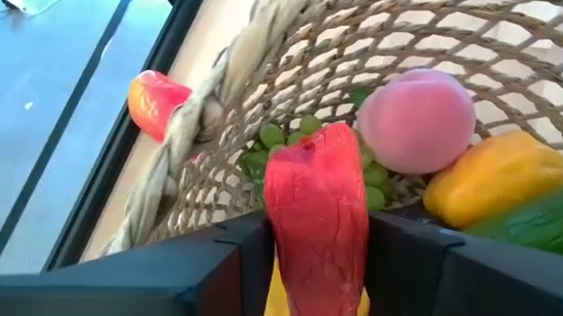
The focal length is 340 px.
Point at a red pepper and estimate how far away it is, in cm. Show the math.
Position in the image: (314, 175)
Opposite edges: (277, 246), (367, 234)
Span in pixels = √((367 - 277)² + (246 - 234)²) = 91 px
Actual span ≈ 2.6 cm
Distance = focal length · actual span / span in pixels = 340 · 2.6 / 91 = 9.7 cm
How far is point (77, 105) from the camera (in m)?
1.48
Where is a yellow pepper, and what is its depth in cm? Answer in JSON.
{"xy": [511, 168], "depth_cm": 19.1}
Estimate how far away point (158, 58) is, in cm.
39.9
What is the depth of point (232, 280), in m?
0.06
